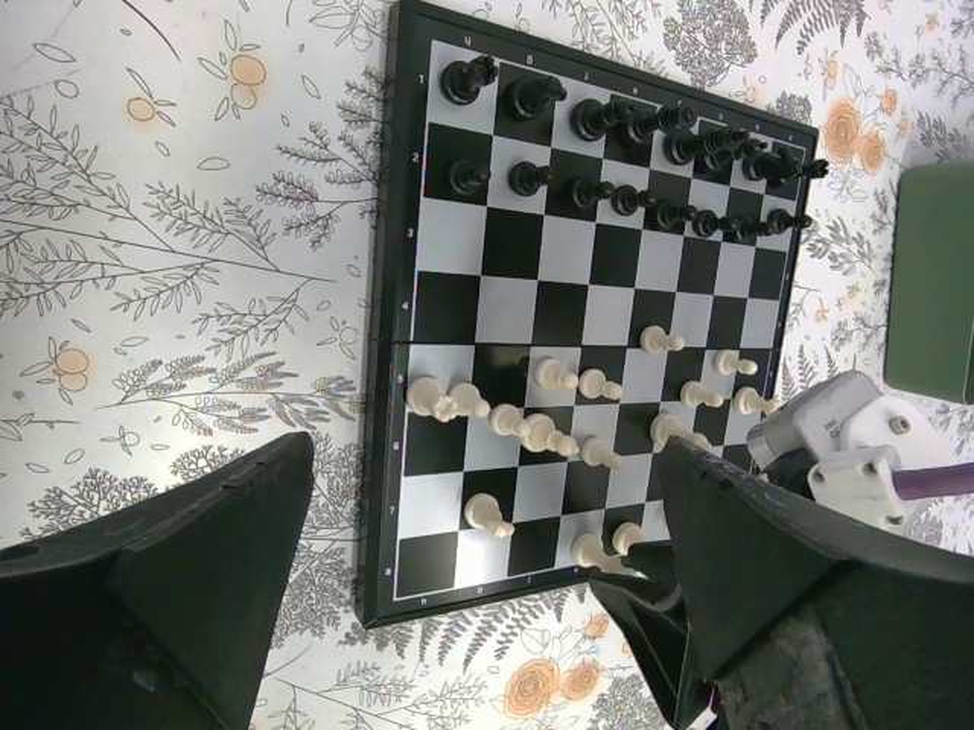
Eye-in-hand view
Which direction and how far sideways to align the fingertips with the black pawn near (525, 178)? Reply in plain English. I need to move sideways to line up with the black pawn near (525, 178), and the move is 1.8 cm to the right.
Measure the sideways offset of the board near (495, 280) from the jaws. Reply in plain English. The left-right offset of the board near (495, 280) with respect to the end effector is 0.4 cm to the right.
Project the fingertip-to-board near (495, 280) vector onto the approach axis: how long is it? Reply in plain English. In the gripper's forward direction, the gap from the tips to the board near (495, 280) measures 13.4 cm.
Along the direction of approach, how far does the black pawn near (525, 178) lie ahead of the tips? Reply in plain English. The fingertips would draw even with the black pawn near (525, 178) after a forward move of 16.4 cm.
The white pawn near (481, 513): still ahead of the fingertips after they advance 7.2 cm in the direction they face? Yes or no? No
